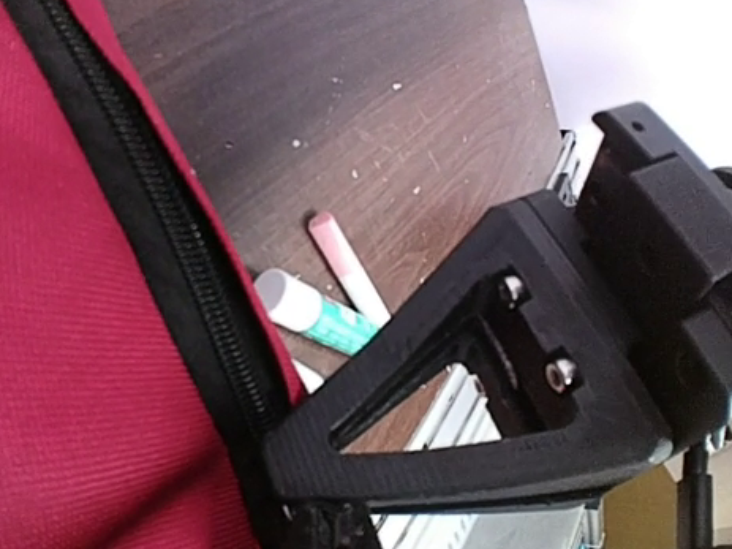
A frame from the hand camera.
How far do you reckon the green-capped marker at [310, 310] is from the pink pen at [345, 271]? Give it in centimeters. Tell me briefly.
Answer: roughly 4.3 centimetres
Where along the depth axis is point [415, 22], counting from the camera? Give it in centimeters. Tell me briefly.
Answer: Roughly 33.3 centimetres from the viewpoint.
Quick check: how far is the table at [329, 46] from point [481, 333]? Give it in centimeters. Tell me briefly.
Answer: Around 18.9 centimetres.
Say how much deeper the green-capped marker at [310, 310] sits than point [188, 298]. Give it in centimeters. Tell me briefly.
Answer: I'd say 11.8 centimetres.
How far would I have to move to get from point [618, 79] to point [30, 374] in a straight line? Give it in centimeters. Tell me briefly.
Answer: It's about 72.1 centimetres.
